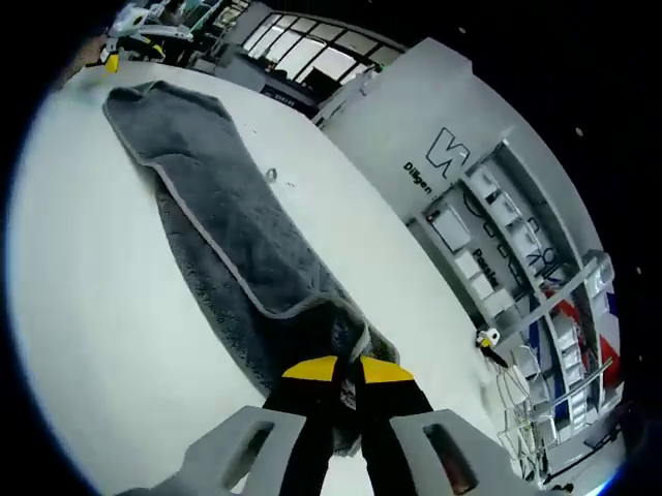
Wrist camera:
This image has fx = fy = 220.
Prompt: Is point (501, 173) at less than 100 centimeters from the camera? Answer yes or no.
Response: no

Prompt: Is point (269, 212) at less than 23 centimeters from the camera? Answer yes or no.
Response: no

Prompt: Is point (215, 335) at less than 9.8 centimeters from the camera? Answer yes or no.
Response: no

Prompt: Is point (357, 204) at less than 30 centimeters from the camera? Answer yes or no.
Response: no

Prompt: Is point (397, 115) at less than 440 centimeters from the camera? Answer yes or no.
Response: yes

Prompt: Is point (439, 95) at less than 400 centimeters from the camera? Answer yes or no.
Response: yes

